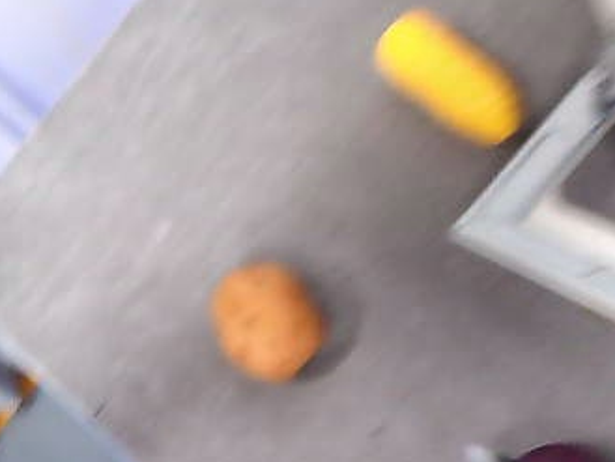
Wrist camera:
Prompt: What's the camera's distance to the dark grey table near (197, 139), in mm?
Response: about 710 mm

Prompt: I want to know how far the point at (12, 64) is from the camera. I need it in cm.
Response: about 148.7 cm

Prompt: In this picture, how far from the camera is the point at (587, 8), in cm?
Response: about 58.6 cm

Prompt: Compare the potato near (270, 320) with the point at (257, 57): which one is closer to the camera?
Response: the potato near (270, 320)

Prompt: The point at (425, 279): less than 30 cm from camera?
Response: no

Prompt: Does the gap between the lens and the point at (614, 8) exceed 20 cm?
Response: yes

